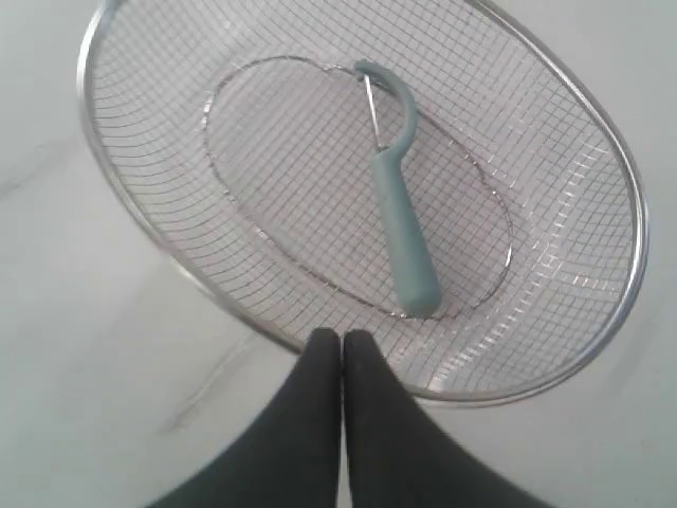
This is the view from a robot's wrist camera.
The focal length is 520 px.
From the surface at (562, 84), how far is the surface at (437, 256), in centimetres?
about 11.6 centimeters
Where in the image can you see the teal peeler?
(399, 217)
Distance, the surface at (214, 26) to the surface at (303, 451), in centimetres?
about 31.9 centimeters
